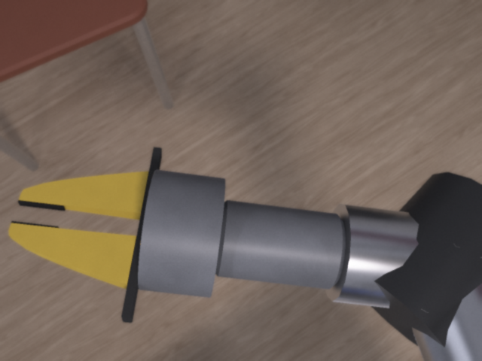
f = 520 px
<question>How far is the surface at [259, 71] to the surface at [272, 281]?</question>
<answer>approx. 44.4 in</answer>
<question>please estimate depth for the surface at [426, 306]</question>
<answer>approx. 11.8 in</answer>
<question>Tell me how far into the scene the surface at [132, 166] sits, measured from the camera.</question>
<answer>approx. 52.5 in</answer>
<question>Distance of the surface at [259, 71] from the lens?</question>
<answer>approx. 55.0 in</answer>
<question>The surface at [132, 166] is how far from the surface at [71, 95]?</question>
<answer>approx. 10.3 in</answer>
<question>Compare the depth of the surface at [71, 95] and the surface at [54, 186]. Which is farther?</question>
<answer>the surface at [71, 95]</answer>
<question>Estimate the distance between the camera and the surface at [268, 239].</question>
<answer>approx. 12.4 in</answer>
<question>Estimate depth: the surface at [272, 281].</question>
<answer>approx. 12.9 in</answer>
